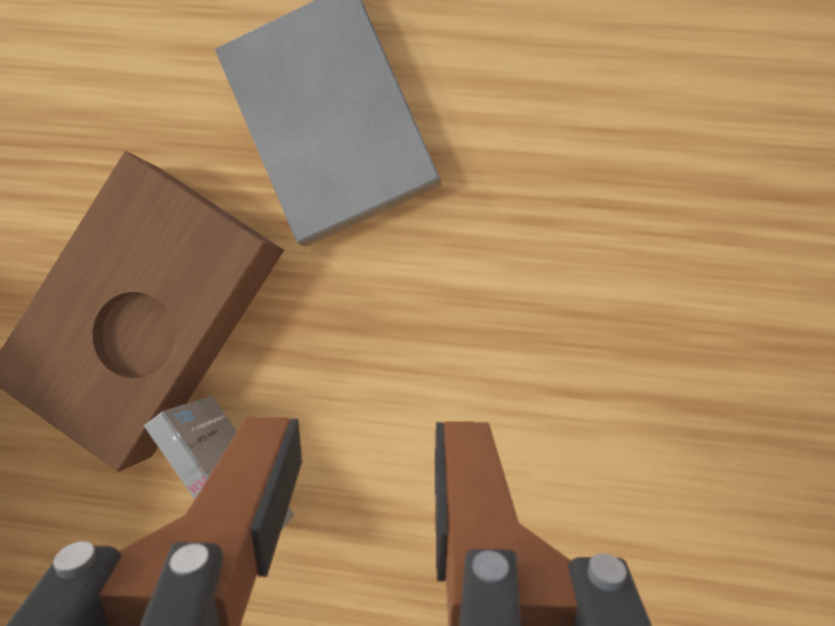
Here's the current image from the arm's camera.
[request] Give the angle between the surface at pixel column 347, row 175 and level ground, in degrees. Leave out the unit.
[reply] 0
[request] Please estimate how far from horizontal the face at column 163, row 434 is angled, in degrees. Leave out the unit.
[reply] 0
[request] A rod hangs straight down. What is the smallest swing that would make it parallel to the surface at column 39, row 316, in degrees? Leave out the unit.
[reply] 90
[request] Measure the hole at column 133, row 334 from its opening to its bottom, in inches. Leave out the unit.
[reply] 0.2
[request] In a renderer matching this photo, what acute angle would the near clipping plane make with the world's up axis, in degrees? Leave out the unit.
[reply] 86
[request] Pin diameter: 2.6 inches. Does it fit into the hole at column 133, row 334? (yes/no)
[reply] no
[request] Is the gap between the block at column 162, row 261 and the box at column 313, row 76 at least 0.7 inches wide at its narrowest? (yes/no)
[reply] no
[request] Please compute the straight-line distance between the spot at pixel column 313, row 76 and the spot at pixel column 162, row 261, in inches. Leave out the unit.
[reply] 3.4
